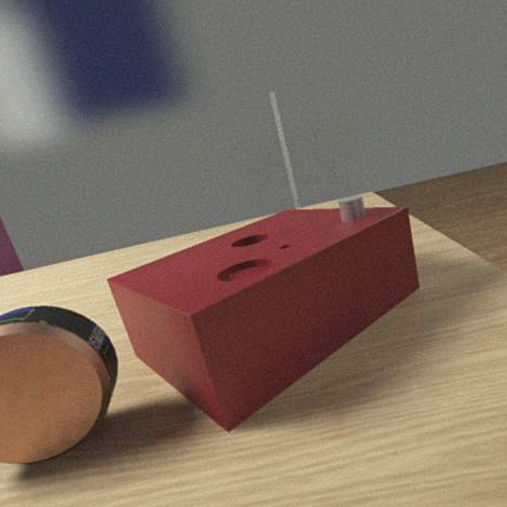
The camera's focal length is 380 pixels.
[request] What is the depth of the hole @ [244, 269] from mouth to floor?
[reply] 0.5 centimeters
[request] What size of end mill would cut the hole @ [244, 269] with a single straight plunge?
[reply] 3.7 centimeters
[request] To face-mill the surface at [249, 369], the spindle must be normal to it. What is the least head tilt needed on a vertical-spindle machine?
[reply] 90 deg
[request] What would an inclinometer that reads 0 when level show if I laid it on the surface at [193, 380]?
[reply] 90 deg
